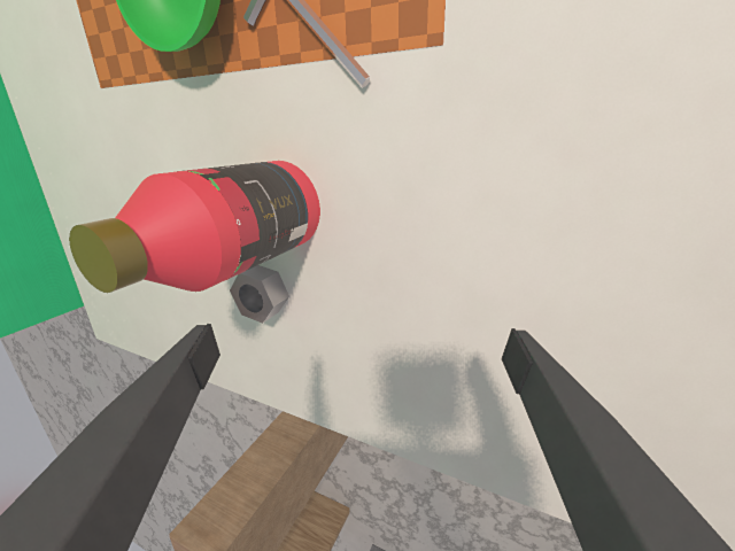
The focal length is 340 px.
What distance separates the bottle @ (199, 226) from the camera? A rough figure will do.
16 cm
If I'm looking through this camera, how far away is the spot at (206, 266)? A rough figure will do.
17 cm
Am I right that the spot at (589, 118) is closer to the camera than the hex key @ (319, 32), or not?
yep
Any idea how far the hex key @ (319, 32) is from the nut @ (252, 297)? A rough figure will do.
19 cm
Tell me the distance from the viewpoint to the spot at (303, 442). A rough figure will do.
129 cm
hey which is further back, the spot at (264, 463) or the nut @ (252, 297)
the spot at (264, 463)
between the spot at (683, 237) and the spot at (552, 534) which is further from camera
the spot at (552, 534)
